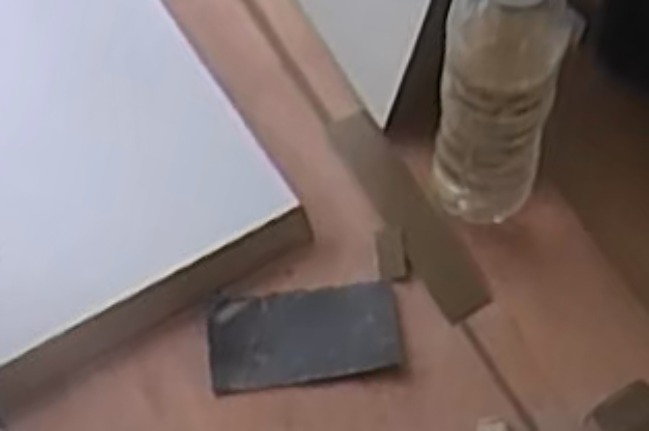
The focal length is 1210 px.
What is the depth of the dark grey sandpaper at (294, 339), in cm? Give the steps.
Opposite edges: (206, 351), (402, 327)
True size ≈ 10.5 cm
Size in pixels = √((402 - 206)² + (351 - 327)²) = 197 px
Distance = focal length · true size / size in pixels = 1210 · 10.5 / 197 = 64.5 cm
